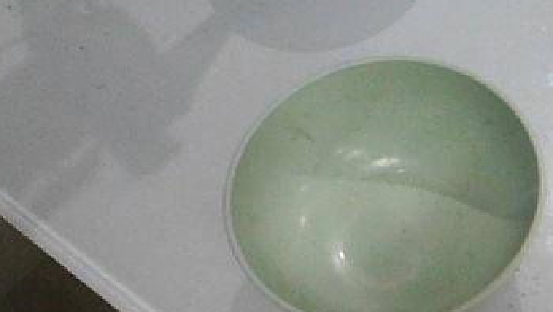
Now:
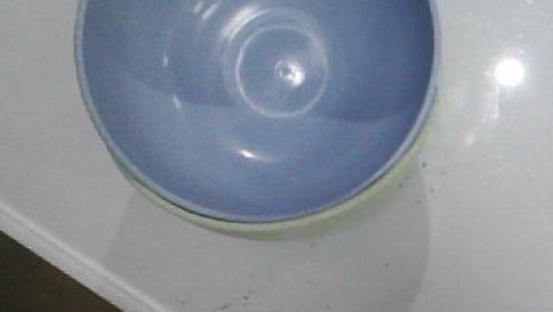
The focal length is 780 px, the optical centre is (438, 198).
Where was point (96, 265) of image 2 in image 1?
out of view
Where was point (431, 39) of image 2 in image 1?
[534, 154]
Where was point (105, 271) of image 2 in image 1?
out of view
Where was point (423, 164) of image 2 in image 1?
[516, 268]
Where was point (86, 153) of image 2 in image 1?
[200, 243]
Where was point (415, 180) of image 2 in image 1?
[507, 284]
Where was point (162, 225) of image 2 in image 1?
out of view
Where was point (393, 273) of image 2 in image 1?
out of view
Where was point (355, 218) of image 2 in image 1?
out of view
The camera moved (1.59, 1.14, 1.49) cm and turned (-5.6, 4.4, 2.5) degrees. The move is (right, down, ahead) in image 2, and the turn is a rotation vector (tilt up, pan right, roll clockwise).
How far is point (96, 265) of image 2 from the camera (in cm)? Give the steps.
In image 1: out of view, so can't triangulate
Depth by eye ≈ 33.8 cm
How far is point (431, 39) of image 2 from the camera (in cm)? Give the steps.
In image 1: (534, 154)
Lens distortion: small
Corrected for the turn = (534, 154) rotated by (5.6, -4.4, -2.5) degrees = (471, 74)
Parallax in x = 471 - 431 = 40 px
Pixels from centre = 471 - 438 = 33 px
Depth = (focal length × move right - pixels from centre × move ahead) / parallax = (780 × 1.59 - 33 × 1.49) / 40 = (1240.2 - 49.17) / 40 = 1191.03 / 40 = 29.8 cm
